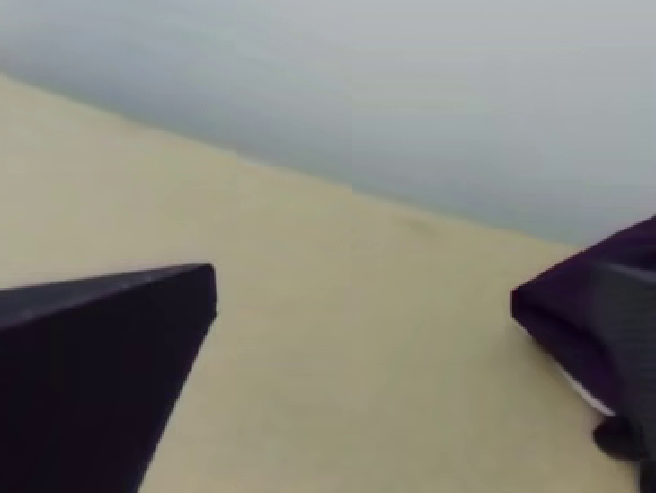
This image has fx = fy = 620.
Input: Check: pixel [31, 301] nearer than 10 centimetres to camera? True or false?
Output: true
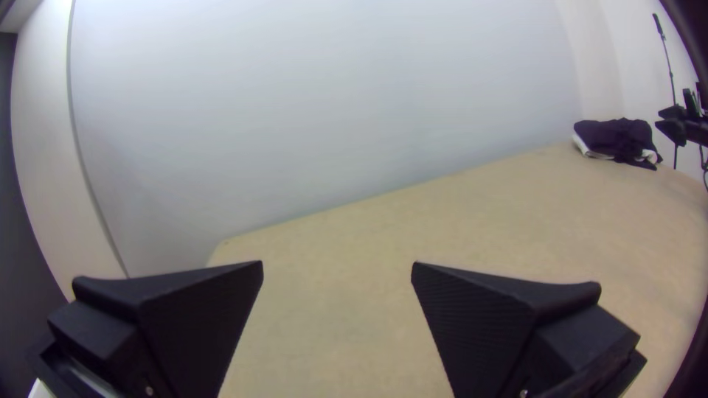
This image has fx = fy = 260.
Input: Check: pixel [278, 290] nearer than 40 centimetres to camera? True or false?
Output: true
